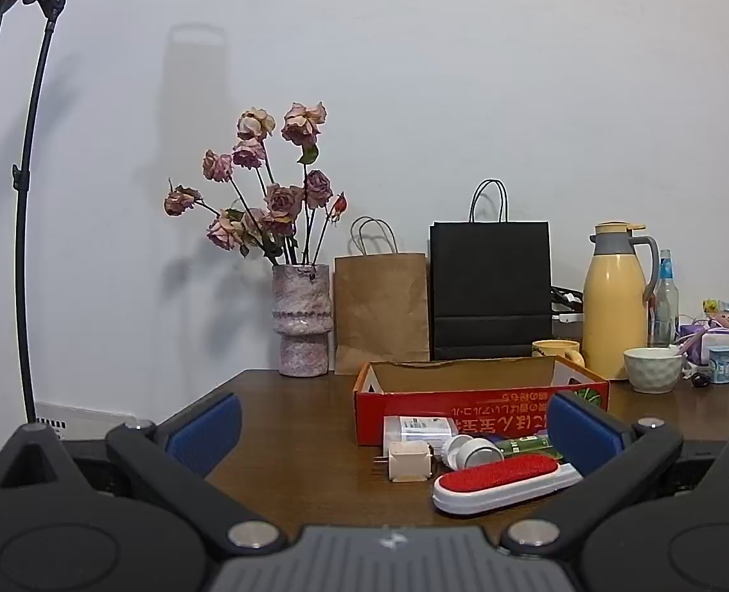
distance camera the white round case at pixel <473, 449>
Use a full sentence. From the viewpoint of this photo, the white round case at pixel <473, 449> is 45.1 centimetres away.
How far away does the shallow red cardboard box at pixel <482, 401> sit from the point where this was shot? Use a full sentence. The shallow red cardboard box at pixel <482, 401> is at a depth of 56.8 centimetres.
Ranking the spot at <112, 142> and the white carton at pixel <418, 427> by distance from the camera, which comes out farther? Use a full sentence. Checking the spot at <112, 142> against the white carton at pixel <418, 427>, the farther from the camera turns out to be the spot at <112, 142>.
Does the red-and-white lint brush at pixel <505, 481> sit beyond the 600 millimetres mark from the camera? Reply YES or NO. NO
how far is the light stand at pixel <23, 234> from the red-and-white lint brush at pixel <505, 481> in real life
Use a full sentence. A string stretched from the red-and-white lint brush at pixel <505, 481> to the light stand at pixel <23, 234> would measure 99.4 centimetres.
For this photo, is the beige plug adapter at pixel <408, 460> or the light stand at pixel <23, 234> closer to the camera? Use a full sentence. Of the beige plug adapter at pixel <408, 460> and the light stand at pixel <23, 234>, the shallower in depth is the beige plug adapter.
